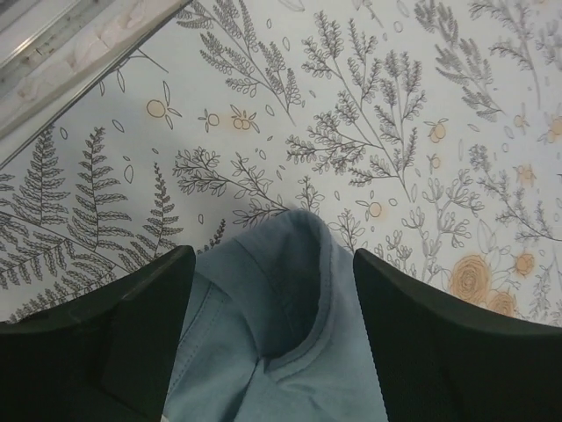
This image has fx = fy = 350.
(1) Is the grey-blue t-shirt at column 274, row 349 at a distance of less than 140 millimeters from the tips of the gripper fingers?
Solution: Yes.
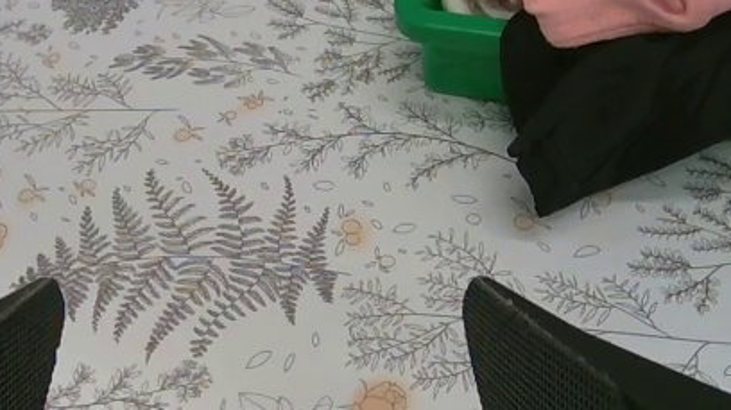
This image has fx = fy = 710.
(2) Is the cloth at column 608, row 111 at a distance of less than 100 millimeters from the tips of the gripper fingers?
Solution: No.
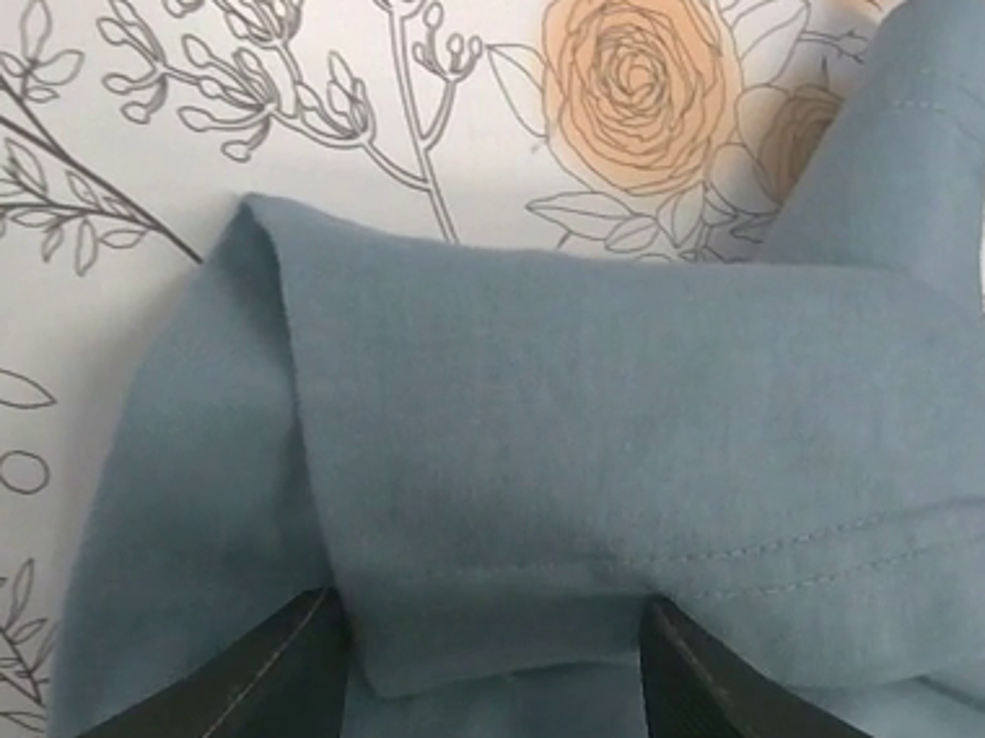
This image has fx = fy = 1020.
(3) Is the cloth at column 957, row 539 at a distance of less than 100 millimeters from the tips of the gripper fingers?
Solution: Yes.
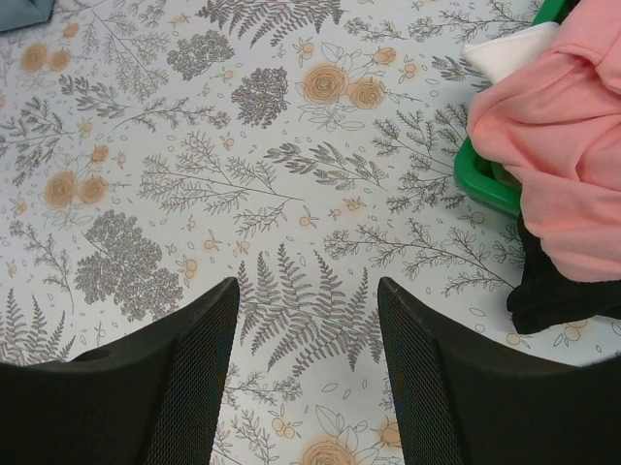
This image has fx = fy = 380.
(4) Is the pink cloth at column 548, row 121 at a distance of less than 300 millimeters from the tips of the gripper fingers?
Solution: Yes.
